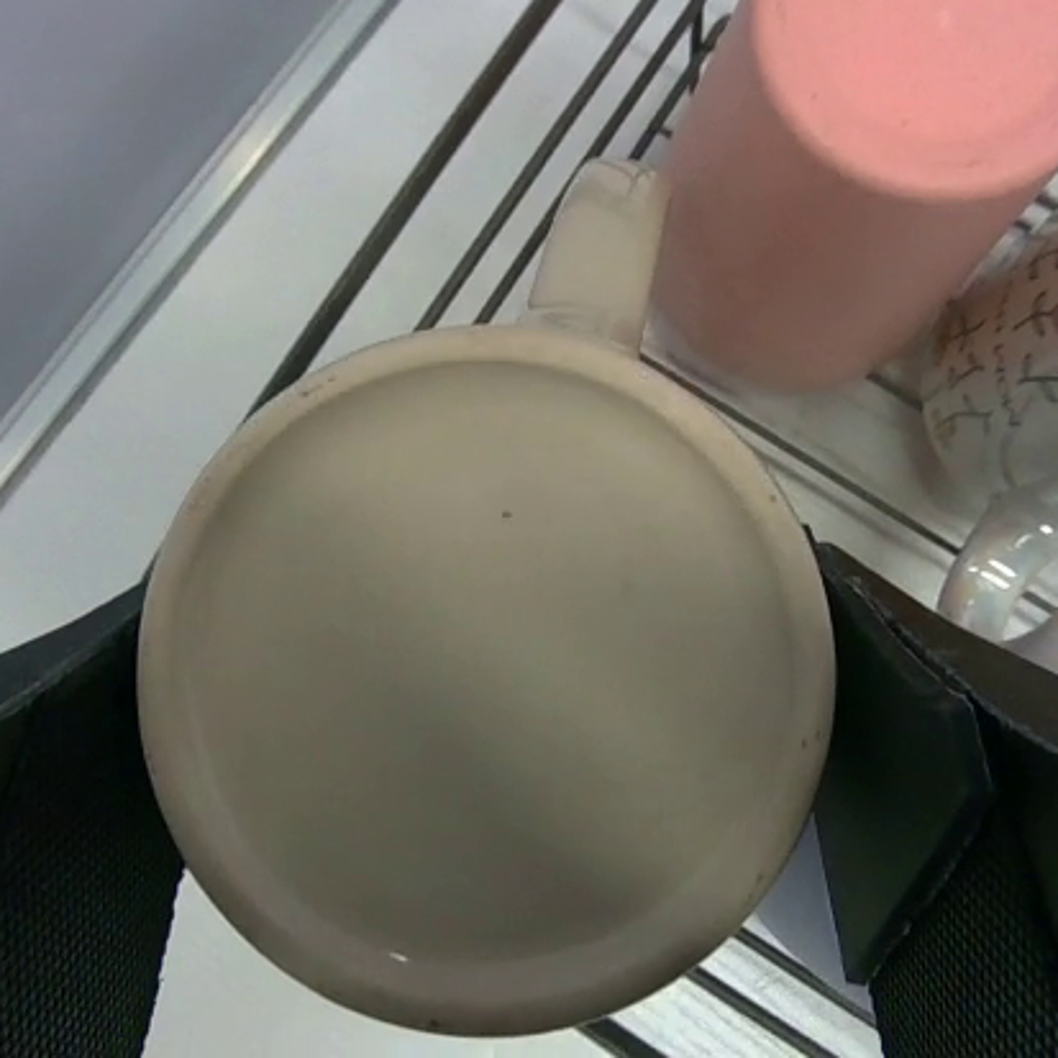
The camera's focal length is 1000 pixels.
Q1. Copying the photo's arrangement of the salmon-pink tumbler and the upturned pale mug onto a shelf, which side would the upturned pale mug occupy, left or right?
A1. left

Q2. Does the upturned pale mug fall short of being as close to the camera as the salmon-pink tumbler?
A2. no

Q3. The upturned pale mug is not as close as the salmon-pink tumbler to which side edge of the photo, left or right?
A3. right

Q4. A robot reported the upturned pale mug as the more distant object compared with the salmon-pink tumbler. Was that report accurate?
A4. no

